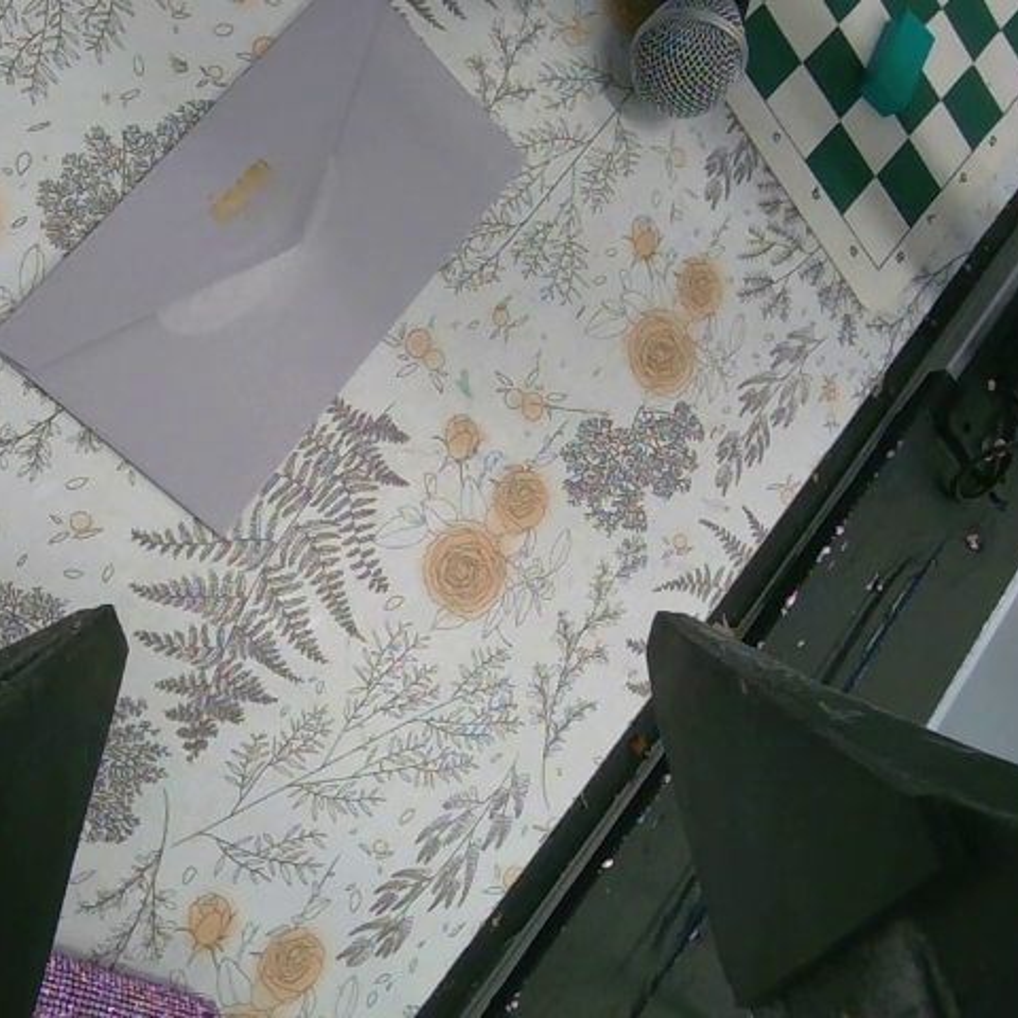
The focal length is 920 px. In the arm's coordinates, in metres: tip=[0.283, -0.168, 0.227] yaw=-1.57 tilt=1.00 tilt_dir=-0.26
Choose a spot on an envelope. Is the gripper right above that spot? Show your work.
Envelope: pixel (196, 329)
Spot straight below the gripper: (171, 605)
Error right in the picture ≈ 0.006 m
Error up in the picture ≈ 0.105 m
Picture right, in the arm's axes = (cos(yaw), sin(yaw)) = (cos(-1.57), sin(-1.57)) = (0.001, -1.000)
Picture up, in the arm's axes = (-sin(yaw), cos(yaw)) = (1.000, 0.001)
Move = error right × picture right + error up × picture up = 0.006 × (0.001, -1.000) + 0.105 × (1.000, 0.001) = (0.105, -0.006) m
Target = tip + move = (0.283, -0.168) + (0.105, -0.006) = (0.388, -0.174) m
Distance to move = √(0.105² + (-0.006)²) = 0.105 m
Lined up (within 0.02 m)? 0.105 ≥ 0.02, so no
